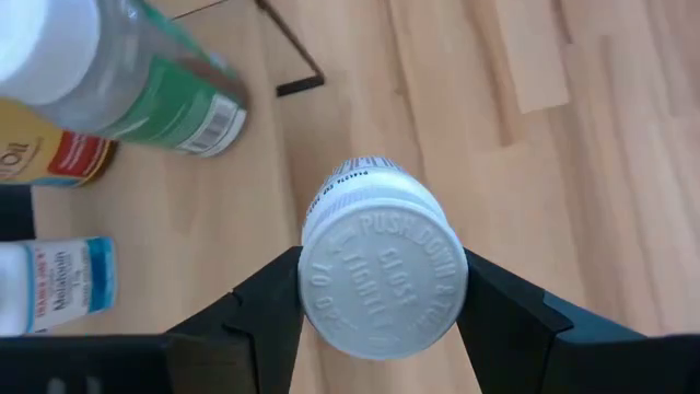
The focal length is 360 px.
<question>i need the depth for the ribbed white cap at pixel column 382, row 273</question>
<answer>0.085m</answer>
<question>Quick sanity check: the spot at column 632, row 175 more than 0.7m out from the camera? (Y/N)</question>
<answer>N</answer>
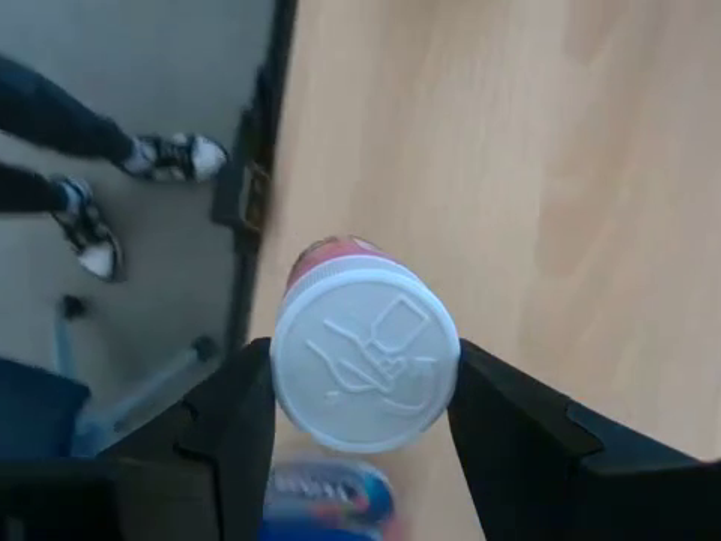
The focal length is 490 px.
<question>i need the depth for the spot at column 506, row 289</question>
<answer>0.218m</answer>
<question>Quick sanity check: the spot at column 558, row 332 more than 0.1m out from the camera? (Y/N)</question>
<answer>Y</answer>
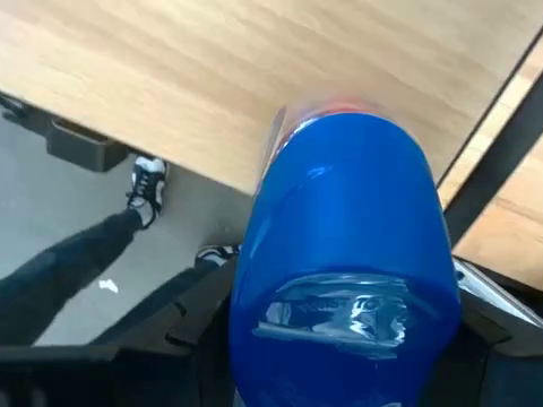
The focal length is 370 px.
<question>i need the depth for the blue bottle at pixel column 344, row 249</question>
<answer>0.055m</answer>
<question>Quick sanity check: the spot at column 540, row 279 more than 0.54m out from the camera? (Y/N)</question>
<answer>N</answer>
